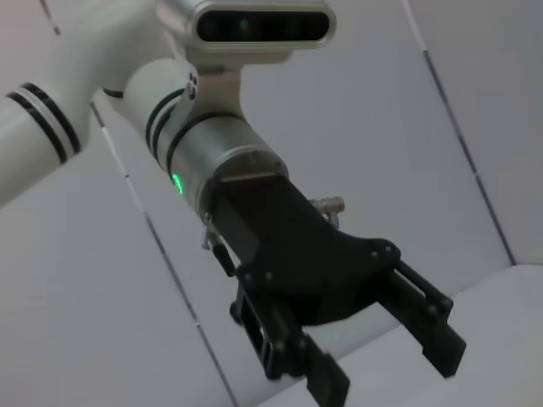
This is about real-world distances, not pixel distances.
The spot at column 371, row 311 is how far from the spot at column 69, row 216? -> Around 383 mm
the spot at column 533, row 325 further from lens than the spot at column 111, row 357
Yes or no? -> No
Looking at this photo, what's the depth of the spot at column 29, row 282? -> Around 855 mm
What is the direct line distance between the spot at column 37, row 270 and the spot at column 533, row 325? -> Around 535 mm
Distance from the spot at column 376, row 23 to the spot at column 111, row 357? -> Around 508 mm
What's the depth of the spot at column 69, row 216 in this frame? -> Around 864 mm
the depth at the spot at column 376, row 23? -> Around 940 mm
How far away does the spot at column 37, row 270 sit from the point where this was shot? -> Around 857 mm
